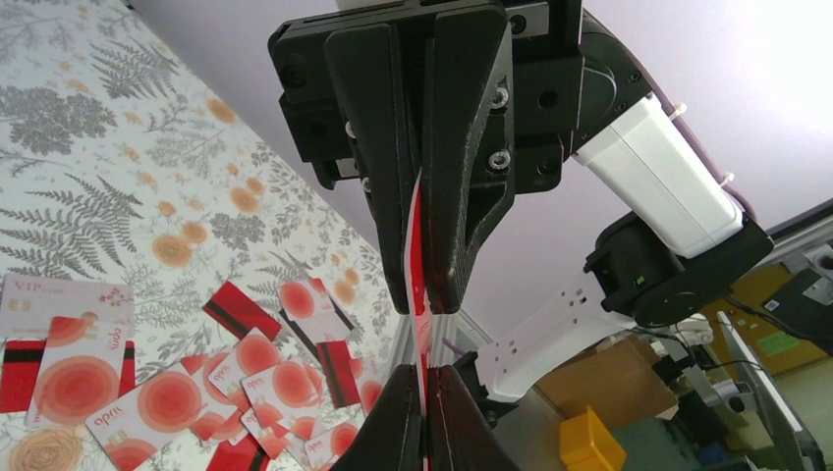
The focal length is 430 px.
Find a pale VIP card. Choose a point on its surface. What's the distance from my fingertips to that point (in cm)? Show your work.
Where the fingertips would meet: pixel (426, 387), depth ≈ 9.5 cm
Pale VIP card: pixel (77, 385), depth ≈ 33.0 cm
Forward = object depth − fingertip depth = 33.0 − 9.5 = 23.5 cm
Right of the fingertips ≈ -27.0 cm
Down from the fingertips ≈ 8.4 cm
Straight-line distance = √(forward² + right² + down²) = √(23.5² + (-27.0)² + 8.4²) = 36.8 cm
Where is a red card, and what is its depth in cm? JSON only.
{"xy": [25, 350], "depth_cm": 31.9}
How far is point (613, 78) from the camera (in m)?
0.21
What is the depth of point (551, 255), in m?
0.80
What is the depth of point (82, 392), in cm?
33.1
